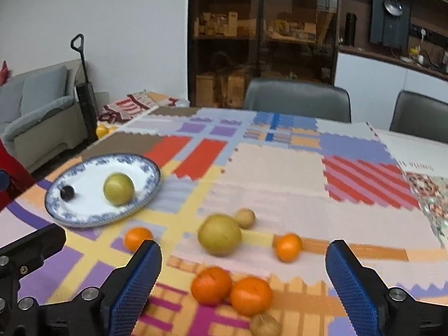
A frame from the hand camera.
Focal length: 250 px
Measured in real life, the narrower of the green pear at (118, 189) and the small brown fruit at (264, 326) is the small brown fruit.
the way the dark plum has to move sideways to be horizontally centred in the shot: right.
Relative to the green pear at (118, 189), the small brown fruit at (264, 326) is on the right in the image.
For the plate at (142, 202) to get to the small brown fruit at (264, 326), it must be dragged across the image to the right.
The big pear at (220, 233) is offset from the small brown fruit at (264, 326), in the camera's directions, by 0.044 meters left, 0.068 meters up and 0.081 meters forward.
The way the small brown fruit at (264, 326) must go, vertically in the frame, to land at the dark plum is up.
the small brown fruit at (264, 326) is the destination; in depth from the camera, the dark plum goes closer
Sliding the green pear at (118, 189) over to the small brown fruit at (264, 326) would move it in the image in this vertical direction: down.
